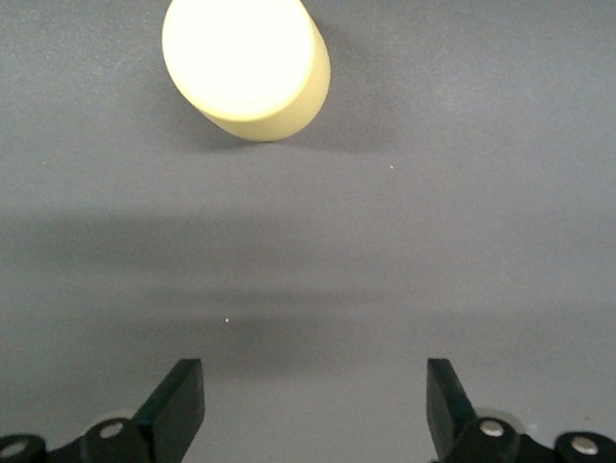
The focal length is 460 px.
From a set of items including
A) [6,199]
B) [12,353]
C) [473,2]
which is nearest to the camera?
[473,2]

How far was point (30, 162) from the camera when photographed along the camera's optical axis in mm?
263

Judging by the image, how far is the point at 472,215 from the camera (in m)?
0.273

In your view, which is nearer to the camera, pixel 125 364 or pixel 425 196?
pixel 425 196

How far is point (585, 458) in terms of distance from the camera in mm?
93

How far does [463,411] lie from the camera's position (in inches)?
4.62

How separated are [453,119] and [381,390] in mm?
176

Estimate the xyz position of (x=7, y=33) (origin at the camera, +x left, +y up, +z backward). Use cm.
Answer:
(15.9, 10.5, -24.8)

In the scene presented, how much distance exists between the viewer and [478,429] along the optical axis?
108 mm

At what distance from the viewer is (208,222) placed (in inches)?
10.69

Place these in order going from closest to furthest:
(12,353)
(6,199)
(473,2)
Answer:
(473,2), (6,199), (12,353)

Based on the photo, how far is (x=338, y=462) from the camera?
308mm

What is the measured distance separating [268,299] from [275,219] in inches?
1.97

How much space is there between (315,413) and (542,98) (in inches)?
9.49

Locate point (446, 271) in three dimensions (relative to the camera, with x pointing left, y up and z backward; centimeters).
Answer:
(-8.6, -2.5, -28.0)

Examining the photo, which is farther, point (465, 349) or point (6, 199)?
point (465, 349)

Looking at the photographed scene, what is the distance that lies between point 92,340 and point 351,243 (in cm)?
16.8

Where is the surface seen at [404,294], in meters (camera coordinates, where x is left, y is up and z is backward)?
(-0.060, -0.039, -0.283)

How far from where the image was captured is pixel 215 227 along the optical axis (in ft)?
0.893

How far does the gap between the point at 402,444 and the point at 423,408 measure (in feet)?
0.098

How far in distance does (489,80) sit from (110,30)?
21.2cm

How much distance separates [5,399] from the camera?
0.294 meters

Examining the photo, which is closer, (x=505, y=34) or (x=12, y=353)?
(x=505, y=34)
